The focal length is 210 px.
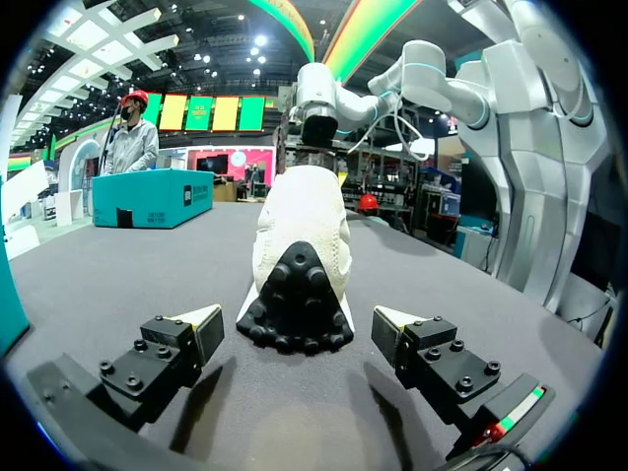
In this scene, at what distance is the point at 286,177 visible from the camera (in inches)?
5.05

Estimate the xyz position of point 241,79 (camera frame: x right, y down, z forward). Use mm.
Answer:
(-2137, -4680, 4668)

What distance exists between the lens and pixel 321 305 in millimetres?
120

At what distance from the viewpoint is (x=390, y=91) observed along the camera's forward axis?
2.048 ft

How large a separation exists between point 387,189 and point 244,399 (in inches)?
118.82

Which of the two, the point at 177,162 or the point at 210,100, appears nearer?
the point at 210,100

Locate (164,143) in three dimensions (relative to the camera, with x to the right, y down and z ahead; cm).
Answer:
(-486.7, -302.3, 502.8)

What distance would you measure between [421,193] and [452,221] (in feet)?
3.318

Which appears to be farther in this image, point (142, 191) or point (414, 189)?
point (414, 189)

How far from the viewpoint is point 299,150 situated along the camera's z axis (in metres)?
0.411

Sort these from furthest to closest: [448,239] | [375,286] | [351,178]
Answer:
1. [448,239]
2. [351,178]
3. [375,286]

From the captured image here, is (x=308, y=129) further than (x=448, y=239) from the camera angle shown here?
No

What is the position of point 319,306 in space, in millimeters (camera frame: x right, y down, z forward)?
(4, 42, 118)

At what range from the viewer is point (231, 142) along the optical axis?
19.235 ft

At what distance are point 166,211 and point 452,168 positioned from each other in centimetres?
531.9

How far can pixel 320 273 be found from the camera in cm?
11.3

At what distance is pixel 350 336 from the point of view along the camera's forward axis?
0.461ft

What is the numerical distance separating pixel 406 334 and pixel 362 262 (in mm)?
257

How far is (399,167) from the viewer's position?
2739 mm

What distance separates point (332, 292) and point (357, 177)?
270.2 centimetres

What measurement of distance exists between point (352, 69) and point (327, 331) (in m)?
6.007

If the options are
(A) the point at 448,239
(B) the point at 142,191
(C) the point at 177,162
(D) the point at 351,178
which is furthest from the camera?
(C) the point at 177,162

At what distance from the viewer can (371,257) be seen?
0.348 metres
